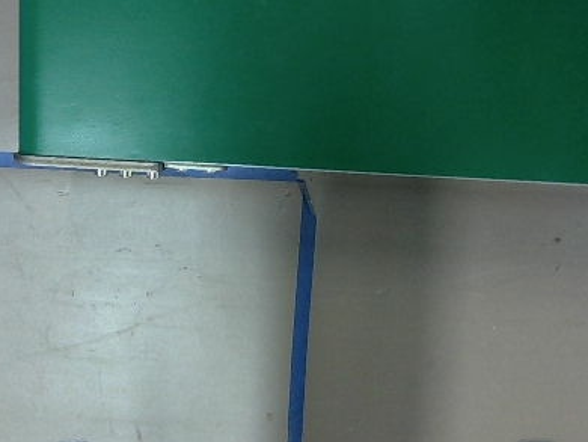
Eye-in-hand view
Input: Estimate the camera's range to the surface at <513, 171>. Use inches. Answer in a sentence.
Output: The depth is 15.1 inches.
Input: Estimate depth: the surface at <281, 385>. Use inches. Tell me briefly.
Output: About 18.5 inches from the camera.
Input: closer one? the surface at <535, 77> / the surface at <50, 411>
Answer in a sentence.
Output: The surface at <535, 77> is closer to the camera.
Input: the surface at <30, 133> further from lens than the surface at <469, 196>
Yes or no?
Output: No.
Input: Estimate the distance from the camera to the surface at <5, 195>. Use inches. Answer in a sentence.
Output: Its depth is about 17.3 inches.
